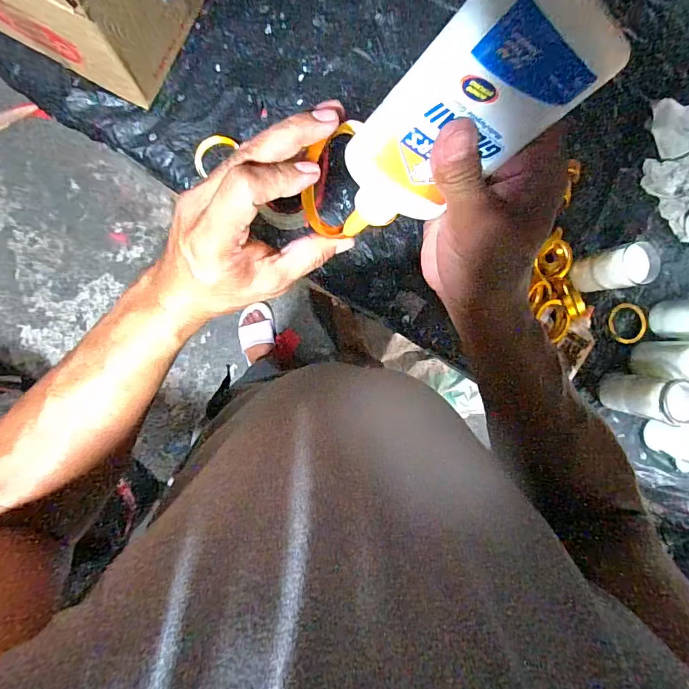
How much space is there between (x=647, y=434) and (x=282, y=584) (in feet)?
2.556

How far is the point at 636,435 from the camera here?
74.5 cm

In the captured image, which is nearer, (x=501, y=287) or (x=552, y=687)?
(x=552, y=687)

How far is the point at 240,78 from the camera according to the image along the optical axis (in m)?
0.652

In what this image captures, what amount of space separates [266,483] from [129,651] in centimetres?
9.3

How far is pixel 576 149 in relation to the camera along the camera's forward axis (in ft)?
2.330

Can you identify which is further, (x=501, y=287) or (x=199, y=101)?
(x=199, y=101)

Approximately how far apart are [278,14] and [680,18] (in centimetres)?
69.2

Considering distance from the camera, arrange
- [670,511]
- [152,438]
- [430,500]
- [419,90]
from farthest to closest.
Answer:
[152,438] > [670,511] > [430,500] > [419,90]

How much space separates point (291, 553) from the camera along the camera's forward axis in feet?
0.666

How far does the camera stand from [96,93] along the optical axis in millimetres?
635

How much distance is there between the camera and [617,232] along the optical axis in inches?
28.99

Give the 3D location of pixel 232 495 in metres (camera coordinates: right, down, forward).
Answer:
(-0.060, 0.082, 0.241)

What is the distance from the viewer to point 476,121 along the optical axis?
0.202 m

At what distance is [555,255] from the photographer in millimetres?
696

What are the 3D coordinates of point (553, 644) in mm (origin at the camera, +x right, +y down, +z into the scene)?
(96, 136, 196)

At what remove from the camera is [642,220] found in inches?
28.66

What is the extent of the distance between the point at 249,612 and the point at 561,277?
0.701 metres

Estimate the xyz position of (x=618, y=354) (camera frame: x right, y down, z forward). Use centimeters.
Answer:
(48.8, 1.7, 73.4)

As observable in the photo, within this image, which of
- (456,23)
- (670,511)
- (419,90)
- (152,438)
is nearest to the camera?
(456,23)

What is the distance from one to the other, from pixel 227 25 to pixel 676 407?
895 mm

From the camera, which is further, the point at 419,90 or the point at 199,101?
the point at 199,101

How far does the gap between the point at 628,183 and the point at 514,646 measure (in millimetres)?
798
